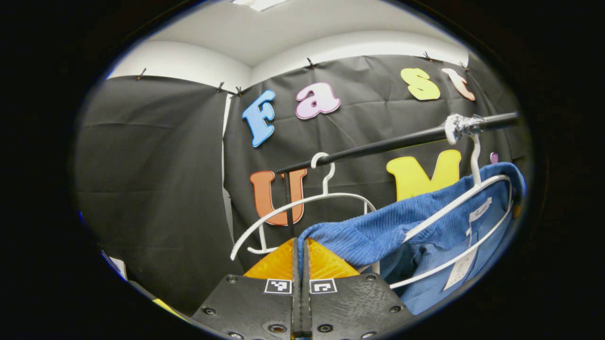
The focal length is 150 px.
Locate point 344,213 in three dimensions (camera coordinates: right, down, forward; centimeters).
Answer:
(15.5, 17.1, 53.1)

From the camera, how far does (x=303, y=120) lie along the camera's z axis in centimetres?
65.2

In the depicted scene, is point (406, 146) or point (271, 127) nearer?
point (406, 146)

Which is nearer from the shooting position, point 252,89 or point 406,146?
point 406,146

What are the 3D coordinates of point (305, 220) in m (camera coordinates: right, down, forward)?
(0.012, 0.222, 0.589)

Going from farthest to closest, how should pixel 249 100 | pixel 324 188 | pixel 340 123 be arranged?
pixel 249 100
pixel 340 123
pixel 324 188

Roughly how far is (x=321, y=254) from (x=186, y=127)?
0.892 meters

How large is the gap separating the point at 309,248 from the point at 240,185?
0.711 meters

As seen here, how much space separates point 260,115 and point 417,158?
76.9 centimetres

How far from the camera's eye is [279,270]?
3.18 inches

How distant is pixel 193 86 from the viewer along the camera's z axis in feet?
2.019

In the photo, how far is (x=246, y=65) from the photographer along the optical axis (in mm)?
1454

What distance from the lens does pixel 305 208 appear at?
0.595m

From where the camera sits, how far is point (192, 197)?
0.587m

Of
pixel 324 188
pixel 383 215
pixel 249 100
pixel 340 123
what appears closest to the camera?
pixel 383 215

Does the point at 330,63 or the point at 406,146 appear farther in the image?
the point at 330,63

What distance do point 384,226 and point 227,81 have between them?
1864 mm

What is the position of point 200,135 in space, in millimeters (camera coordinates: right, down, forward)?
(-563, -235, 673)

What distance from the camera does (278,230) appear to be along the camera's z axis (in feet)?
2.099

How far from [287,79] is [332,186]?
724 mm

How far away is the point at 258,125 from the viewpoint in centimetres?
73.4

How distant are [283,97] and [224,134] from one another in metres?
0.429

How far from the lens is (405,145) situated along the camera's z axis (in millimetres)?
146
